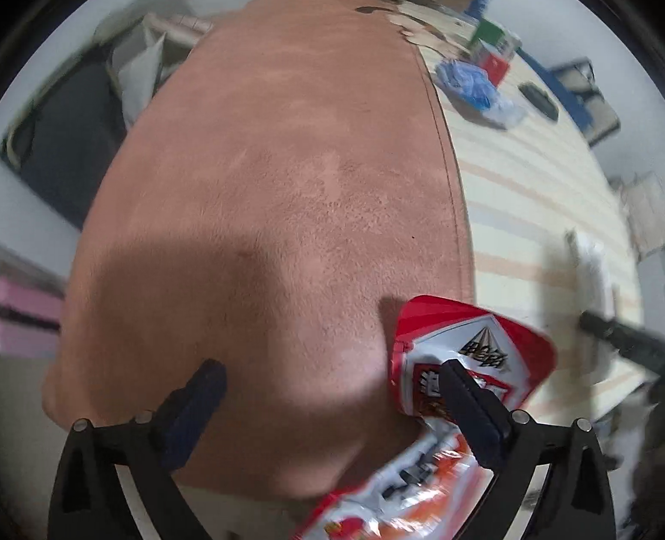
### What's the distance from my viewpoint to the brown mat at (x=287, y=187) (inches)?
5.9 in from the camera.

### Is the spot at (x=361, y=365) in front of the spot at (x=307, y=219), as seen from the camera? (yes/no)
yes

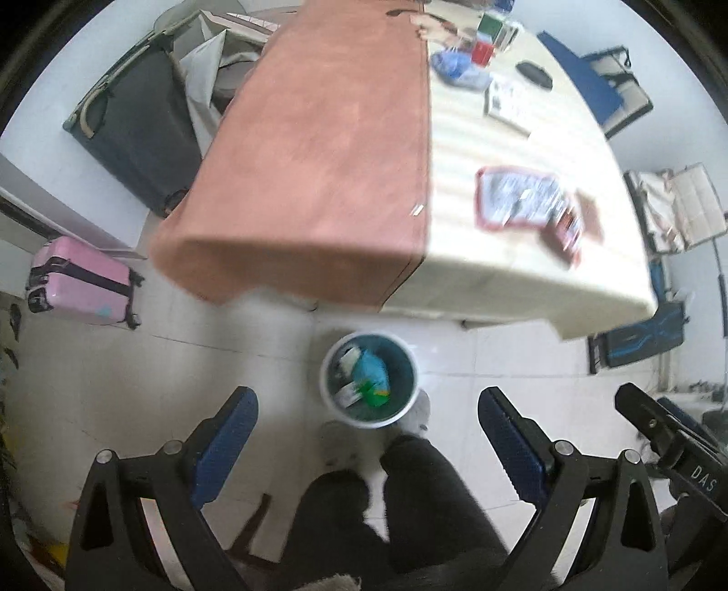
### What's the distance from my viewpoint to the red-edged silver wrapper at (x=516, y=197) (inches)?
8.9 in from the camera.

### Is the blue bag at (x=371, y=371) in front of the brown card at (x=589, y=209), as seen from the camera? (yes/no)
no

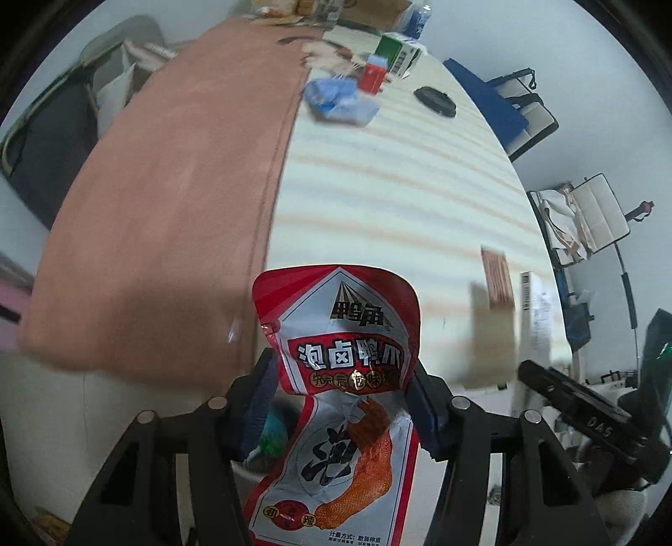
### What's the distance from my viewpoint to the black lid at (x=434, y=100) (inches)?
14.0 in from the camera.

